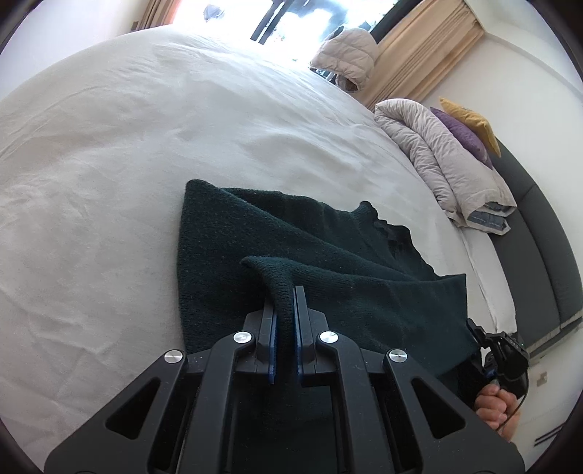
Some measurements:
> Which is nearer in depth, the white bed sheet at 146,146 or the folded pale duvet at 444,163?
white bed sheet
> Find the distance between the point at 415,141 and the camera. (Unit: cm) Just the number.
98.0
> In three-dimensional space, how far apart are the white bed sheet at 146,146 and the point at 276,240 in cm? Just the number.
14.8
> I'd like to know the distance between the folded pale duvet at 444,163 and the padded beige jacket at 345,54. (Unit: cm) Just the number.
143.3
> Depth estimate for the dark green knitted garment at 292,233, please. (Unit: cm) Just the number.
18.4
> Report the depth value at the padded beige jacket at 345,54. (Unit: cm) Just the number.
148.3
